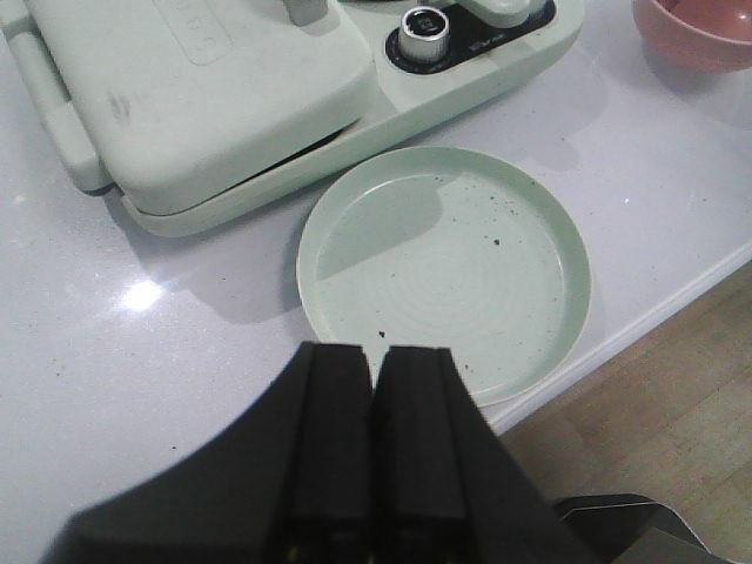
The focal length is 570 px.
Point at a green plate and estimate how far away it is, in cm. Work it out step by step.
Pixel: (435, 246)
Endpoints: (304, 228), (586, 309)
Size in pixels = sqrt((586 - 304)^2 + (309 - 228)^2) = 293 px
Physical size ≈ 18.4 cm
Depth = focal length * physical size / size in pixels = 570 * 18.4 / 293 = 35.8 cm
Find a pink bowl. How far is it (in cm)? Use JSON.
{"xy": [703, 35], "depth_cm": 40.8}
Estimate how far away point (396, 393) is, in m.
0.096
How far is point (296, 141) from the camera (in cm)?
33.4
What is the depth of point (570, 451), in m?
1.067
